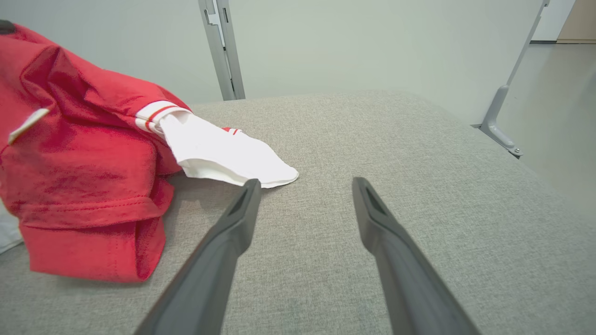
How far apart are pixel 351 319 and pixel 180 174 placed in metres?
0.220

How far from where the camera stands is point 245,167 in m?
0.220

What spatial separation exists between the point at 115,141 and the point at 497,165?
0.404 metres

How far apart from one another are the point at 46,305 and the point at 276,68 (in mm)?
723

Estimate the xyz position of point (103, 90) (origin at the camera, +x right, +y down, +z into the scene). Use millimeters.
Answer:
(-153, -60, 177)

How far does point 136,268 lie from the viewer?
0.166 meters

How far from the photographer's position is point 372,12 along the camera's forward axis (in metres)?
0.673

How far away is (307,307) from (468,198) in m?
0.194

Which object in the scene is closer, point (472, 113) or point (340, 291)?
point (340, 291)

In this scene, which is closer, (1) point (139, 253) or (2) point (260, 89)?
(1) point (139, 253)

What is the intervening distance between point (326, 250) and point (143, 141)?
0.181 m

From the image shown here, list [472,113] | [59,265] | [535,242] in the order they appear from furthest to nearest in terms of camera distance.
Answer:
[472,113], [535,242], [59,265]

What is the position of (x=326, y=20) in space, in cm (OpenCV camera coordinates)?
(8.7, -43.1, 66.9)

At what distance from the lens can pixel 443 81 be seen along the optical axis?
2.711 ft

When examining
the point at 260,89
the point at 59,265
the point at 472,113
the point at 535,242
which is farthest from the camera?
the point at 472,113

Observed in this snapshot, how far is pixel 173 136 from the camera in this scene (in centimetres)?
18.1

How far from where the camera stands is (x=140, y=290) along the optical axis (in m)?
0.168

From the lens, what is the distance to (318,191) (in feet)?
0.770

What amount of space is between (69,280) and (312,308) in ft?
0.626

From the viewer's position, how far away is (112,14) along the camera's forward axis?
0.582 m

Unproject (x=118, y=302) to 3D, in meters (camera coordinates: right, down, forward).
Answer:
(-0.130, 0.100, 0.162)

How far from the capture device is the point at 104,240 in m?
0.163

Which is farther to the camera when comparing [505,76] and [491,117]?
[491,117]
